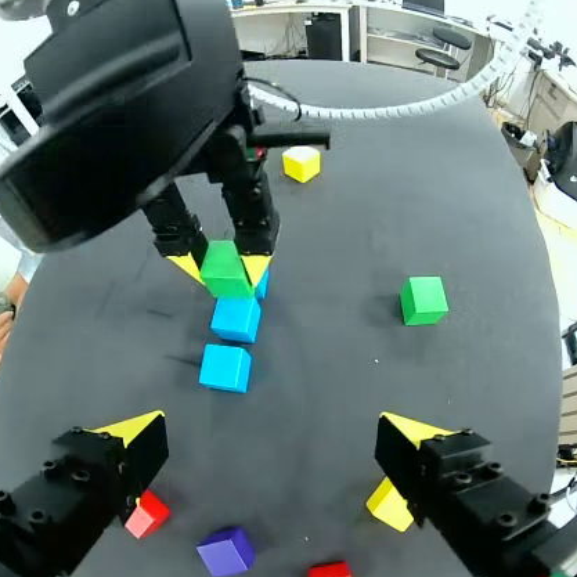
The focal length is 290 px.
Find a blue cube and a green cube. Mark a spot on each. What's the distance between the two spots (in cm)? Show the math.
Blue cube: pixel (224, 365), depth ≈ 20.8 cm
Green cube: pixel (224, 276), depth ≈ 18.1 cm
Offset in the image plane ≈ 6.2 cm
Depth offset = 20.8 - 18.1 = 2.7 cm
Straight-line distance = √(offset in the image plane² + depth offset²) = √(6.2² + 2.7²) = 6.8 cm
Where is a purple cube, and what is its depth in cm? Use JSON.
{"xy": [227, 554], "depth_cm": 15.0}
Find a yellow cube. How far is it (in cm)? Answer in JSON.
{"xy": [302, 162], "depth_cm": 27.9}
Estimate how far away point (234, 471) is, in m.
0.20
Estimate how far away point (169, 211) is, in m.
0.15
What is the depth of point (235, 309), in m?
0.22
